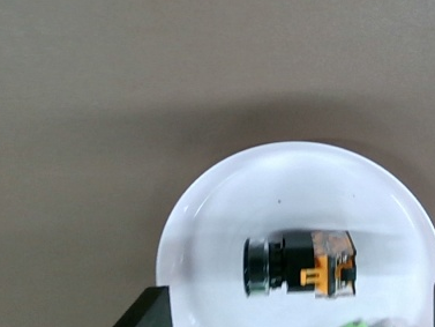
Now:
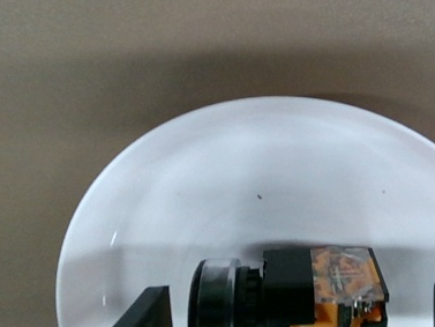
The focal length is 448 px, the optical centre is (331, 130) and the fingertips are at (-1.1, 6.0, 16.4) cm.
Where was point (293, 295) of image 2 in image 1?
[301, 253]
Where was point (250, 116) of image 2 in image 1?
[273, 153]
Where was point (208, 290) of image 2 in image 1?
[253, 254]
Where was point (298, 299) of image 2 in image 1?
[305, 256]
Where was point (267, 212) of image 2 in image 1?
[284, 210]
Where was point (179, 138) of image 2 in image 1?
[232, 167]
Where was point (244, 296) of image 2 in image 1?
[273, 256]
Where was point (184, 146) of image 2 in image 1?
[233, 172]
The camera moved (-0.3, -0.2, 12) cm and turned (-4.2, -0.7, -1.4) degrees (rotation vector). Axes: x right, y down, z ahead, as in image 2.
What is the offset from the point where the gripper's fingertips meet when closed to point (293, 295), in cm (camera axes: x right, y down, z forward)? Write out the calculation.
In image 1: (301, 253)
Lens distortion: small
Corrected for the turn = (301, 253) rotated by (4.2, 0.7, 1.4) degrees = (304, 218)
Disparity in y = 218 - 295 = -77 px
Pixels from centre = 218 - 130 = 88 px
Depth = (focal length * move down - pixels from centre * move ahead) / disparity = (448 * (-0.2) - 88 * 12) / (-77) = (-89.6 - 1056) / (-77) = -1145.6 / (-77) = 14.9 cm
Right of the camera = (x - centre x) * depth / focal length = (293 - 331) * 14.9 / 448 = -1.3 cm
Down from the camera = (y - centre y) * depth / focal length = (295 - 130) * 14.9 / 448 = 5.5 cm
From the fingertips = (right, down, depth) - fingertips = (-1.3, 5.5, 14.9) - (-1.1, 6.0, 16.4) = (-0.2, -0.5, -1.5) cm
If I closed now, would that point be between the fingertips? yes
